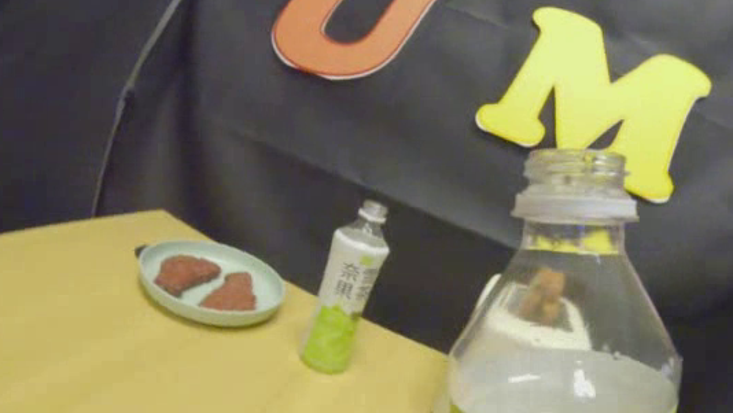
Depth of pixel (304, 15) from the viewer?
~30.9 inches
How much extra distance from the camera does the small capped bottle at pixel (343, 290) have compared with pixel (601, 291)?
~15.8 inches
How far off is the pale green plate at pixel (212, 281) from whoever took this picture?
~24.7 inches
